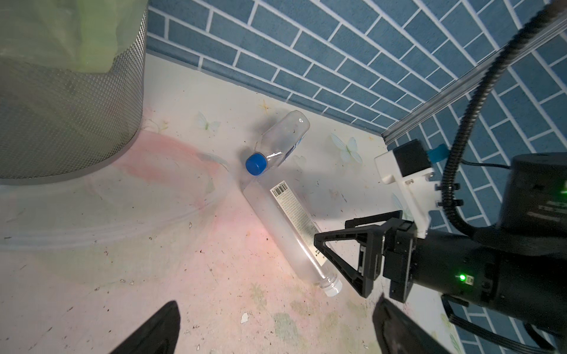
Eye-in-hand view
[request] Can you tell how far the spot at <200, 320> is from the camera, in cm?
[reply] approx. 23.9 centimetres
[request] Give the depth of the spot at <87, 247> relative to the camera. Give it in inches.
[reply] approx. 8.4 inches
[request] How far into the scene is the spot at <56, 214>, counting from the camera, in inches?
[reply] approx. 8.3 inches
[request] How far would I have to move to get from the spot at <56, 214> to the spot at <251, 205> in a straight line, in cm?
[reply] approx. 22.7 centimetres
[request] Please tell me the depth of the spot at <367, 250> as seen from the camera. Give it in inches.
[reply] approx. 7.5 inches
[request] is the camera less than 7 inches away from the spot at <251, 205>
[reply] no
